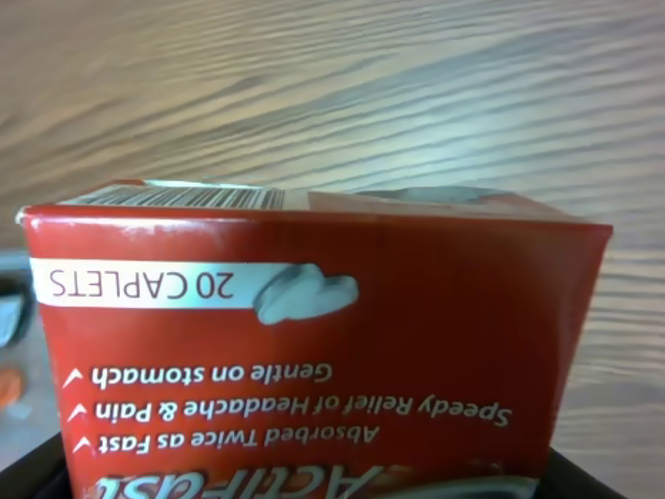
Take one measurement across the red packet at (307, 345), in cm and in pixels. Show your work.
Actual size: about 6.6 cm
Edges: (49, 345), (575, 345)
Size in the image = 575 - 49 = 526 px
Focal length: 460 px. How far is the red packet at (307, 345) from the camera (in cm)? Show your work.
Depth = focal length * actual size / size in the image = 460 * 6.6 / 526 = 5.8 cm
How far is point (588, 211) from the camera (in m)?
0.248
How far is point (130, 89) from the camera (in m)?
0.312
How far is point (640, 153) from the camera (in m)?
0.242
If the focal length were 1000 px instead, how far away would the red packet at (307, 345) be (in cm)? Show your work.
Depth = focal length * actual size / size in the image = 1000 * 6.6 / 526 = 12.5 cm
